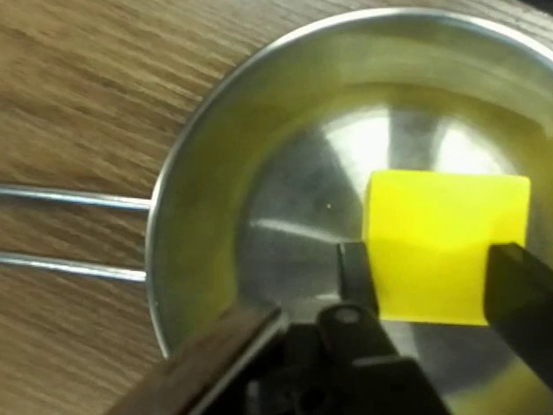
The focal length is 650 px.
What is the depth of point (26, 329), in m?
0.204
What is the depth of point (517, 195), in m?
0.168
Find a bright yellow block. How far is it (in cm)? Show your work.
Pixel: (436, 213)
Edge pixels: (441, 322), (448, 173)
Span in the image = sqrt((448 - 441)^2 + (322 - 173)^2) = 149 px
Real span: about 3.9 cm
Depth = focal length * real span / span in the image = 650 * 3.9 / 149 = 17.0 cm
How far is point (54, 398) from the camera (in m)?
0.207
